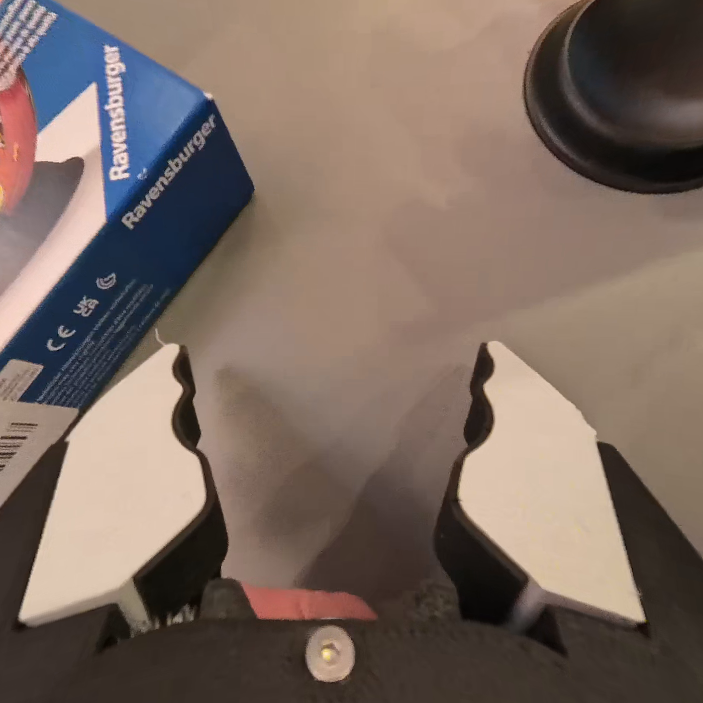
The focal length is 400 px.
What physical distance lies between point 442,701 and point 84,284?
13.1cm

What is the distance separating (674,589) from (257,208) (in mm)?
165

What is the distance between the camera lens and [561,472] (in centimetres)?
7.8

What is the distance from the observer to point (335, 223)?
6.43 inches

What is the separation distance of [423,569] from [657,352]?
0.363 ft

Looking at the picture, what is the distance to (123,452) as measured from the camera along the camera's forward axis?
7.9cm

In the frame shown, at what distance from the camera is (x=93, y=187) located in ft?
0.379

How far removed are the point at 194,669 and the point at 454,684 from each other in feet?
0.099

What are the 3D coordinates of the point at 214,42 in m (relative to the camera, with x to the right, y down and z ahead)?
(-0.062, -0.136, 0.185)

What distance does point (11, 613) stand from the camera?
52 millimetres

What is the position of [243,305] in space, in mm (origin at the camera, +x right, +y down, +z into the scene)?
(-43, -17, 157)

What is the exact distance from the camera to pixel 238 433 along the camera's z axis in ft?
0.480

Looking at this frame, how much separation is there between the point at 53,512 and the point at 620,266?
0.600ft

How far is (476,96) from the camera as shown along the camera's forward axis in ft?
0.568

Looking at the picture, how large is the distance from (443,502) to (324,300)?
0.321ft

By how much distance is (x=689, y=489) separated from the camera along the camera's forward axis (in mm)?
136

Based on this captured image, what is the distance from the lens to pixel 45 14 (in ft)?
0.424

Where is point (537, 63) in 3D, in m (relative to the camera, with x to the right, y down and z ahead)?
(0.072, -0.112, 0.169)
